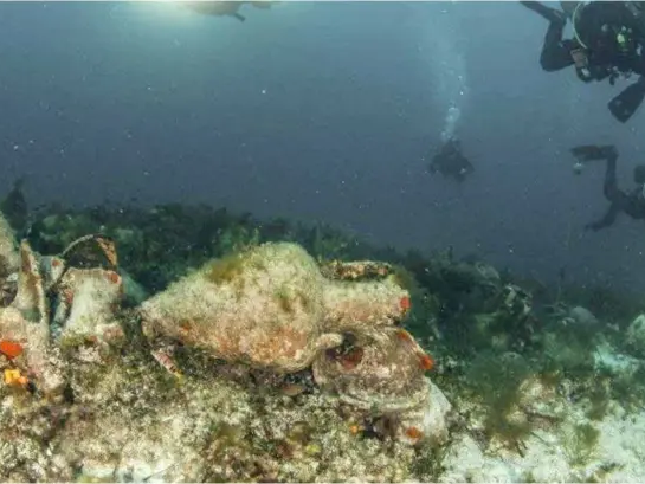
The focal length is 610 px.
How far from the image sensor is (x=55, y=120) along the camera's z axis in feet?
222

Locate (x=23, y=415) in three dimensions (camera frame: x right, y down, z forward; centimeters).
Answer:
(-174, 101, 352)

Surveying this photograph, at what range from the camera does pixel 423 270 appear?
7486 millimetres

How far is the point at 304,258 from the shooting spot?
3.54 meters

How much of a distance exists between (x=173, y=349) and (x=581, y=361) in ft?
12.3

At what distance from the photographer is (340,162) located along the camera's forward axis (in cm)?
7811

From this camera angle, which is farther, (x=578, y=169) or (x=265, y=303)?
(x=578, y=169)

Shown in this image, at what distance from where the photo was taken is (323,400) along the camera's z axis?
155 inches

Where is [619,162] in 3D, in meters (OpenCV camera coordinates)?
(33.25, -8.88, 67.59)

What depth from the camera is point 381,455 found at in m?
3.80

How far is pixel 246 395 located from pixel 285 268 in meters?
0.94

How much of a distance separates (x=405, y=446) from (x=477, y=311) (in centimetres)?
272

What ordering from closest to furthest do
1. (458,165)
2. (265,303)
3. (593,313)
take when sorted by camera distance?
1. (265,303)
2. (593,313)
3. (458,165)

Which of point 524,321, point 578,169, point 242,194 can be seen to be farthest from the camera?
point 242,194

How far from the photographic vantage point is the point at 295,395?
3923mm

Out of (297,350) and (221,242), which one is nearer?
(297,350)

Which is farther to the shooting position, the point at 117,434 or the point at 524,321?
the point at 524,321

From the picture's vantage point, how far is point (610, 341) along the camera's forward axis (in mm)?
6497

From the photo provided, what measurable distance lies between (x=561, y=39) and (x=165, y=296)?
950 cm

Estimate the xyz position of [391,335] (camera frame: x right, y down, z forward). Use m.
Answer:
(0.44, 0.61, 3.92)

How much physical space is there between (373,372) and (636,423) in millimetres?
2561

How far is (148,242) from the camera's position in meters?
7.23

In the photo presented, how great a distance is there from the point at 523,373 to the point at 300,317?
7.56ft
